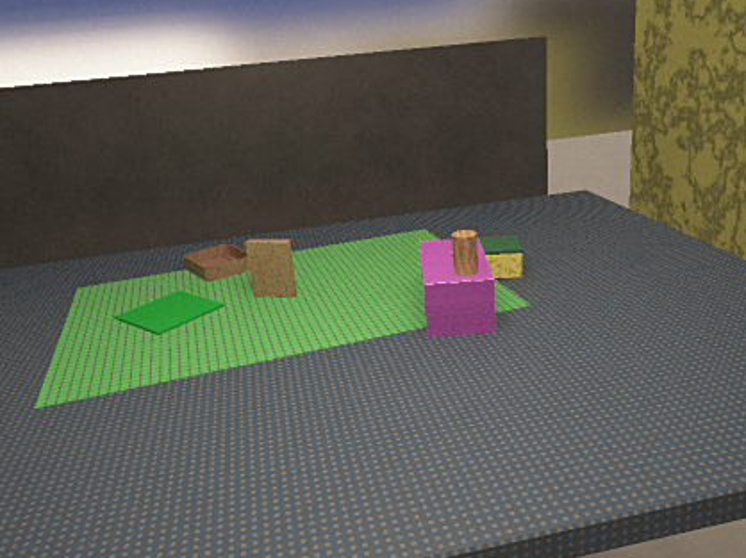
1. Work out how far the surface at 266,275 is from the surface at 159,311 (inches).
5.6
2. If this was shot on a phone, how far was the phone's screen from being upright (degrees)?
21
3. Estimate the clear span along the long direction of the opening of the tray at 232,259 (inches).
3.5
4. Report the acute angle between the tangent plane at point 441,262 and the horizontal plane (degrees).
0
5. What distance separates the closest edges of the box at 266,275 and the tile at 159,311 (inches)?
1.7
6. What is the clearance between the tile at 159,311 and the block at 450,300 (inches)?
10.1
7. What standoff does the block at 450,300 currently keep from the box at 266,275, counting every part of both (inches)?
6.5
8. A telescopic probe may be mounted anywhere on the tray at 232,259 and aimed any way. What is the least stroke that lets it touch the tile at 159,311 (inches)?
1.9
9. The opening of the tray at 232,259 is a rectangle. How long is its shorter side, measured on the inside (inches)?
2.8
